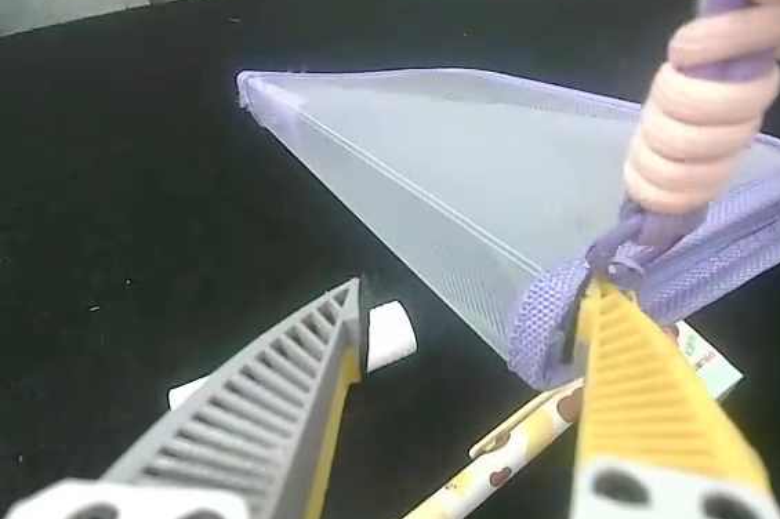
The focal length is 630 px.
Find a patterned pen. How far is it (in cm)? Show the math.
Position in the image: (497, 464)
Endpoints: (474, 446), (506, 482)
Span in pixels = √((506 − 474)² + (482 − 446)²) = 48 px
True span ≈ 1.5 cm
Distance from the camera = focal length × true span / span in pixels = 630 × 1.5 / 48 = 19.7 cm
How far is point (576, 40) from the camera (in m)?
0.397
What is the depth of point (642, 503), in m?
0.075
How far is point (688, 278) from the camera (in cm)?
16.5
